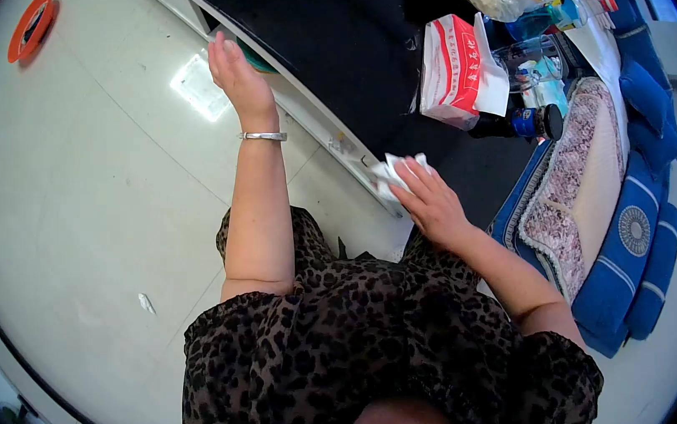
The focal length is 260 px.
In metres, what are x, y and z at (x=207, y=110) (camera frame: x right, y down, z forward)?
(-0.381, -0.291, 0.629)

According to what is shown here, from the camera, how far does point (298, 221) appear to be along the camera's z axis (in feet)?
1.485

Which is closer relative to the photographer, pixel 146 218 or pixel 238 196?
pixel 238 196

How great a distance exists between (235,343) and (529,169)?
3.658 ft

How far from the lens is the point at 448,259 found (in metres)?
0.525

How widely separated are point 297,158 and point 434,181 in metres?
0.460

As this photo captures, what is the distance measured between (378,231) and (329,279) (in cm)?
54.6

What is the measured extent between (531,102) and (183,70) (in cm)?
92.7

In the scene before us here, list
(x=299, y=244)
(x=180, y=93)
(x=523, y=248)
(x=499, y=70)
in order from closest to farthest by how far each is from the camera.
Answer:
1. (x=499, y=70)
2. (x=299, y=244)
3. (x=180, y=93)
4. (x=523, y=248)

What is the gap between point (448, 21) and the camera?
0.269 metres

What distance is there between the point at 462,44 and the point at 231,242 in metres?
0.421

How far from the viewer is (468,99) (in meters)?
0.285

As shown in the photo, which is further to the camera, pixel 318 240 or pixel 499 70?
pixel 318 240

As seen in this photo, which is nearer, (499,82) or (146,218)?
(499,82)

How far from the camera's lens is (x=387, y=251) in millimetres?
867

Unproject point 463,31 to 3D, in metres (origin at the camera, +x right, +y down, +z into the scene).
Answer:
(0.178, -0.250, 0.261)

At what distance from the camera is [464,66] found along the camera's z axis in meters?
0.282

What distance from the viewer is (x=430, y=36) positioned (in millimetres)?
312

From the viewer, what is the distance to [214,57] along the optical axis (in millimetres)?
258

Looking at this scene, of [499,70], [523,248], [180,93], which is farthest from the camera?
[523,248]

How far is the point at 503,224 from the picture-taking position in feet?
2.633

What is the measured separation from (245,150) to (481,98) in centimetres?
30.7

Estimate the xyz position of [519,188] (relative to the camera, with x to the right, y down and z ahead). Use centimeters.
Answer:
(70.9, -8.4, 82.2)
